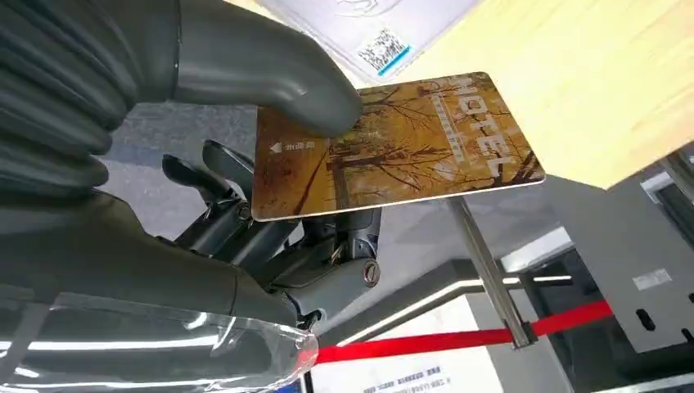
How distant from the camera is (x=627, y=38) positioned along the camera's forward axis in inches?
10.47

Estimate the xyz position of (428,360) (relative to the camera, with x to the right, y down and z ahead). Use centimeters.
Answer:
(75.1, 150.0, 327.1)

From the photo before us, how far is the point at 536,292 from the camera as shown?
3.546 meters

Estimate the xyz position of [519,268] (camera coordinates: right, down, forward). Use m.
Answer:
(1.691, 0.688, 3.471)

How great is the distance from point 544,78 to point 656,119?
0.207m

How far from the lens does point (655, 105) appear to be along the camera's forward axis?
35.8 centimetres

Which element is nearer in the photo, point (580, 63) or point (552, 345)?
point (580, 63)

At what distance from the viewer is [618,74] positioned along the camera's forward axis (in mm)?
299

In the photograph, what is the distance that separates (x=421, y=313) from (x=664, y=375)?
272.6 cm

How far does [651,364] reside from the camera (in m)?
0.756

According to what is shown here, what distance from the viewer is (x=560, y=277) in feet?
11.574

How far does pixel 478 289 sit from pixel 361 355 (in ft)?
8.260

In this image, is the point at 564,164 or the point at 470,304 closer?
the point at 564,164

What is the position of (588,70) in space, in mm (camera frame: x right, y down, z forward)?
(197, -105, 286)

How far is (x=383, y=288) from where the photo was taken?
3.322 metres

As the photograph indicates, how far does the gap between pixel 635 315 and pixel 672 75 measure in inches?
28.18

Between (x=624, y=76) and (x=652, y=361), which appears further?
(x=652, y=361)

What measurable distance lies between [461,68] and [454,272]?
3.081m

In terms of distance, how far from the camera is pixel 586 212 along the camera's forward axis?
0.942m

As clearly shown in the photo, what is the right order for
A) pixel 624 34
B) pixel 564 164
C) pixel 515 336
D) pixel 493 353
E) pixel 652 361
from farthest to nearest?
pixel 493 353 > pixel 515 336 > pixel 652 361 > pixel 564 164 > pixel 624 34

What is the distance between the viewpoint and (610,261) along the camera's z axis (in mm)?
873

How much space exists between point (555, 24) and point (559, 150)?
0.184 m

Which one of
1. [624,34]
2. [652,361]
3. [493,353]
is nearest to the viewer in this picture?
[624,34]
